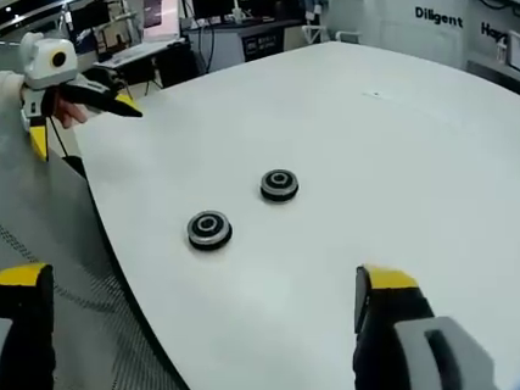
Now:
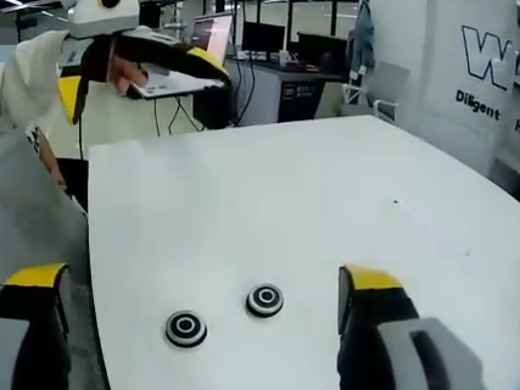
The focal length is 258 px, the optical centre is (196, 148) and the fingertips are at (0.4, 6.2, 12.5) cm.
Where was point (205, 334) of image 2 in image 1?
[230, 230]
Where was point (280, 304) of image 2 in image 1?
[295, 184]
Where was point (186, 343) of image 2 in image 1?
[211, 243]
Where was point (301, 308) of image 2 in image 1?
[316, 190]
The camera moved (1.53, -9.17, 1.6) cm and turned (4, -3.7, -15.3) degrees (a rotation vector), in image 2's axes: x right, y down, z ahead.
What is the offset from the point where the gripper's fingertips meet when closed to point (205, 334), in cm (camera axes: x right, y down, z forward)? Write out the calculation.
In image 1: (230, 230)
Lens distortion: too large to triangulate
Estimated depth ≈ 22.0 cm
Right of the camera ≈ 0.9 cm
Down from the camera ≈ 19.6 cm
From the fingertips = (right, down, depth) − fingertips = (0.9, 19.6, 22.0) − (0.4, 6.2, 12.5) = (0.5, 13.4, 9.5) cm
Between the fingers? no
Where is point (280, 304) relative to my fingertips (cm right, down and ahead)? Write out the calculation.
In image 1: (295, 184)
Lens distortion: too large to triangulate
Estimated depth ≈ 24.6 cm
Right of the camera ≈ 9.7 cm
Down from the camera ≈ 17.9 cm
From the fingertips = (right, down, depth) − fingertips = (9.7, 17.9, 24.6) − (0.4, 6.2, 12.5) = (9.3, 11.7, 12.1) cm
Between the fingers? no
